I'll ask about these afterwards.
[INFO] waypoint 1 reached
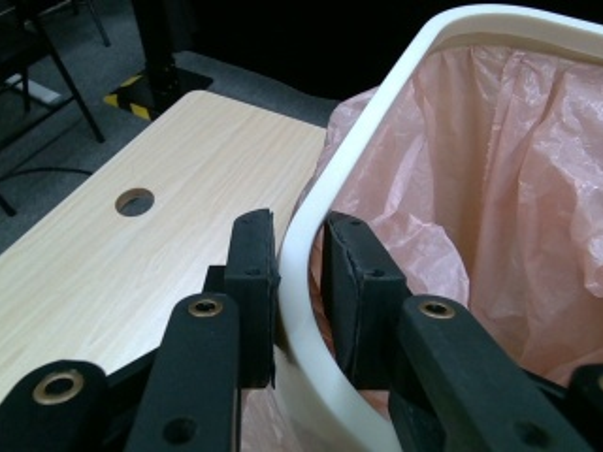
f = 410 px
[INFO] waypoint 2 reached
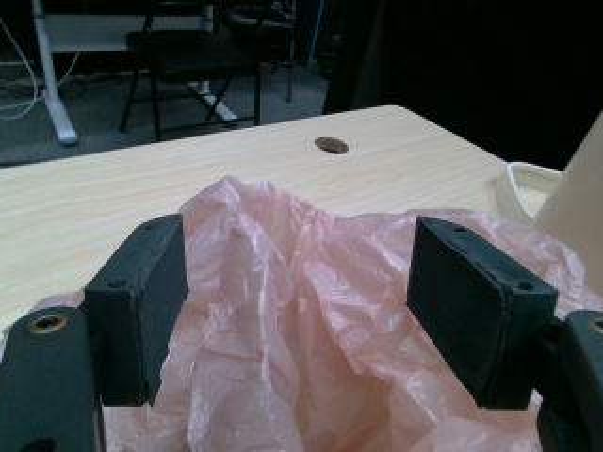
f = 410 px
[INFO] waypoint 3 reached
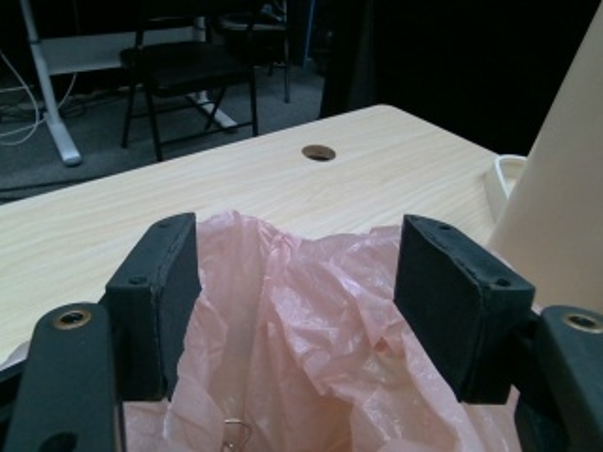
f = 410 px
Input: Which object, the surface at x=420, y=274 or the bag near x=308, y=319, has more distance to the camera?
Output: the bag near x=308, y=319
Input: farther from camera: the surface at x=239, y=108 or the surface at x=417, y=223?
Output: the surface at x=239, y=108
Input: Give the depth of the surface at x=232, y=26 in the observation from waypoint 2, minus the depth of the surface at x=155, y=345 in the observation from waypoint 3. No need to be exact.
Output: 202 cm
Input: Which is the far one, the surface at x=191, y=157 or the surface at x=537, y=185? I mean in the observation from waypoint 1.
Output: the surface at x=191, y=157
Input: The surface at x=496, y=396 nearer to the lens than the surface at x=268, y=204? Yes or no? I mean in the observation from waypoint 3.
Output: yes
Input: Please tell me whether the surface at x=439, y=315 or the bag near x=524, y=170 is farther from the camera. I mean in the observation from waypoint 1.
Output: the bag near x=524, y=170
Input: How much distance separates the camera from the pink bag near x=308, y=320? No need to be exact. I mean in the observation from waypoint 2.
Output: approximately 22 cm
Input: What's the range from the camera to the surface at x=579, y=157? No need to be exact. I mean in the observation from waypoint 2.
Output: approximately 20 cm
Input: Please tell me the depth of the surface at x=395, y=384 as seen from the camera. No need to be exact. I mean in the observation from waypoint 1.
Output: approximately 7 cm
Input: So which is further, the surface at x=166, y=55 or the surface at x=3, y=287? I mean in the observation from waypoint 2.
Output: the surface at x=166, y=55
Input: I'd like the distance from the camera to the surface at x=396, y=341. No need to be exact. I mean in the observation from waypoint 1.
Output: approximately 7 cm
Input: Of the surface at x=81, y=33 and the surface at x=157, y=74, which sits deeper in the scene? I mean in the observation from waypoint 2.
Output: the surface at x=81, y=33
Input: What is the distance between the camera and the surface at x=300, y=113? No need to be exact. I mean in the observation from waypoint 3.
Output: approximately 220 cm
